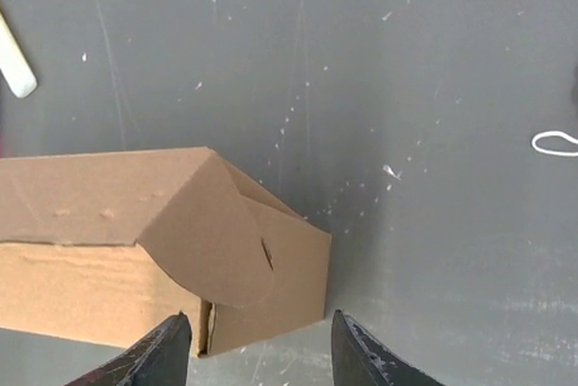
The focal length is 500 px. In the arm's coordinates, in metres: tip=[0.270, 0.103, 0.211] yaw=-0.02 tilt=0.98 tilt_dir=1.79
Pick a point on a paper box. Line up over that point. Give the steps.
Paper box: pixel (168, 211)
Where the gripper would land: (358, 307)
Error right in the image ~ -0.027 m
Error up in the image ~ 0.033 m
Image right, in the arm's axes = (cos(yaw), sin(yaw)) = (cos(-0.02), sin(-0.02)) = (1.000, -0.020)
Image up, in the arm's axes = (-sin(yaw), cos(yaw)) = (0.020, 1.000)
Move = error right * image right + error up * image up = -0.027 * (1.000, -0.020) + 0.033 * (0.020, 1.000) = (-0.026, 0.034) m
Goal = tip + move = (0.270, 0.103) + (-0.026, 0.034) = (0.244, 0.137) m
Length of the move = sqrt((-0.026)**2 + 0.034**2) = 0.043 m
Lined up already (within 0.02 m)? 0.043 >= 0.02, so no
